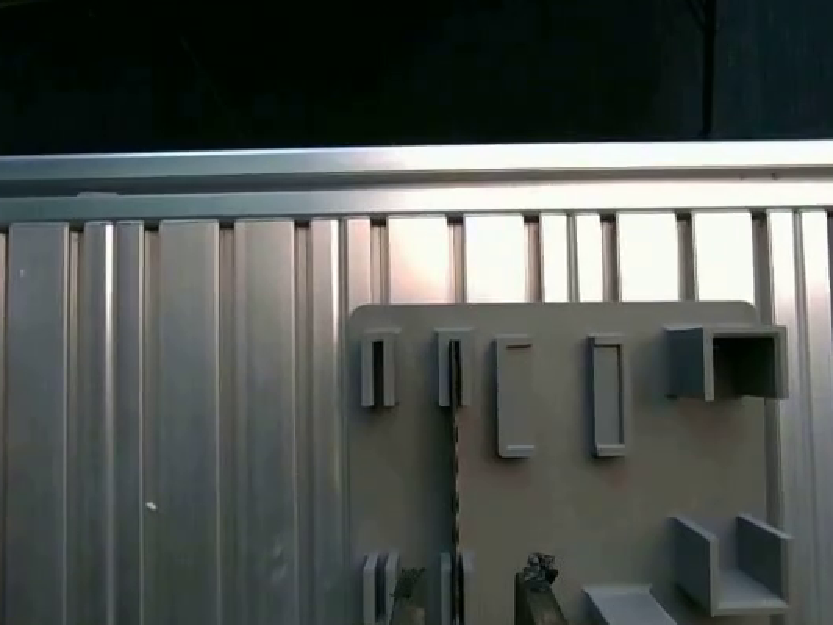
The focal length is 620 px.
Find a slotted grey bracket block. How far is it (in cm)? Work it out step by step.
Pixel: (736, 575)
Edge pixels: (673, 568), (787, 562)
Size in the image = sqrt((787 - 673)^2 + (568 - 562)^2) = 114 px
Actual size: about 5.0 cm
Depth = focal length * actual size / size in the image = 620 * 5.0 / 114 = 27.2 cm
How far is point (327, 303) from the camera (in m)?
0.320
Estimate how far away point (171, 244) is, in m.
0.322
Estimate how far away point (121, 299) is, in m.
0.321
